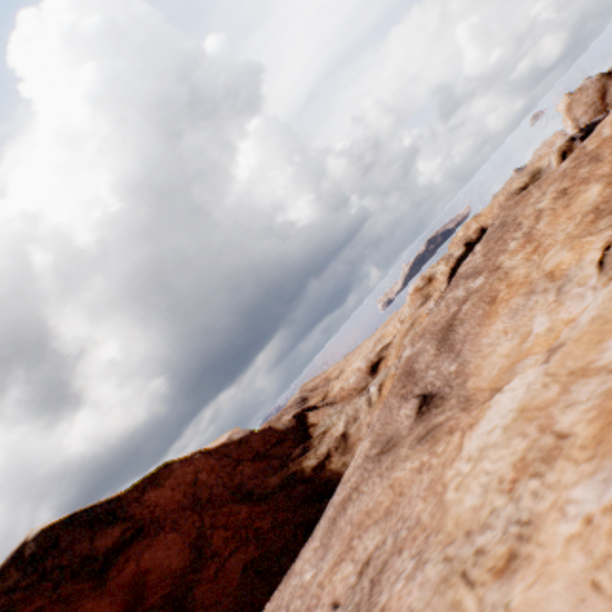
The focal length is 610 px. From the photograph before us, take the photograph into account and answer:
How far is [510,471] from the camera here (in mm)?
7520

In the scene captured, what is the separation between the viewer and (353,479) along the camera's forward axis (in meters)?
15.5

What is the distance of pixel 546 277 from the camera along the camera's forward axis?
16.7 meters

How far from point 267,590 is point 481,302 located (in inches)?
577

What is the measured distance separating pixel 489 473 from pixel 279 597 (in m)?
6.88

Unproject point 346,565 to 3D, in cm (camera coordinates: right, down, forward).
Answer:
(73, 433, 1054)

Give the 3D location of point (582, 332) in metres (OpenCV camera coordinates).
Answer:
(4.24, 0.39, 9.06)

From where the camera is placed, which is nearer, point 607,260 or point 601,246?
point 607,260

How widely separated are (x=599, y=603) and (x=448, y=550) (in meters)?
2.82

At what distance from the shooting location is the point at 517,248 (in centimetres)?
2076

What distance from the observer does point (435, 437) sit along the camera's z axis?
43.1ft

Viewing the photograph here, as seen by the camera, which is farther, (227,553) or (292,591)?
(227,553)

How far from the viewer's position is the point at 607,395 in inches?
273

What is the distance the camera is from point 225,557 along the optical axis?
85.6ft

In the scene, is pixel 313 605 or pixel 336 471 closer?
pixel 313 605

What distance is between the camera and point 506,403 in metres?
9.72

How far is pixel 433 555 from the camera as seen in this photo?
7.66 metres

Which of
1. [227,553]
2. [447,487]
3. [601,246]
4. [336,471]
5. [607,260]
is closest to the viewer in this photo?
[447,487]

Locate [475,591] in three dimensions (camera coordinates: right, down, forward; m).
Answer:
(1.74, 2.86, 6.23)

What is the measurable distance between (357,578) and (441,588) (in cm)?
280

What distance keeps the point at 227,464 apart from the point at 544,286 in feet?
66.2

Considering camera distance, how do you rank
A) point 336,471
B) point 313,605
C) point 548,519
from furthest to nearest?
point 336,471 → point 313,605 → point 548,519

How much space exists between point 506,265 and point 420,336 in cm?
377
